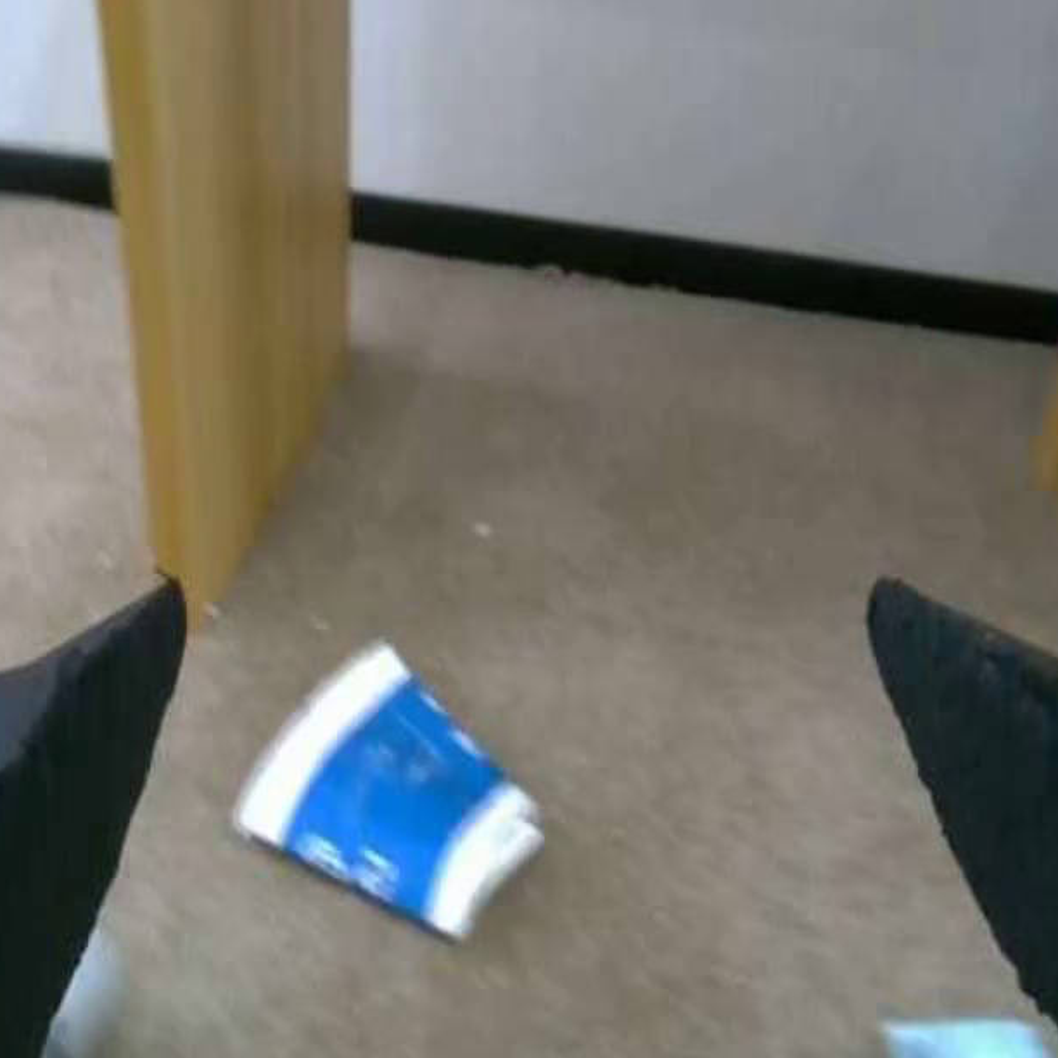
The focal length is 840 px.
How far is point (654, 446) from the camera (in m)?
0.737
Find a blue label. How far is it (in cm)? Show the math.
Pixel: (384, 808)
Edges: (332, 755), (457, 829)
Apparent size = √((457 - 332)² + (829 - 755)²) = 145 px
True size ≈ 7.1 cm
Distance = focal length · true size / apparent size = 840 · 7.1 / 145 = 41.1 cm
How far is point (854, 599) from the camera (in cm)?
60.3
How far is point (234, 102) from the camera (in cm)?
47.4
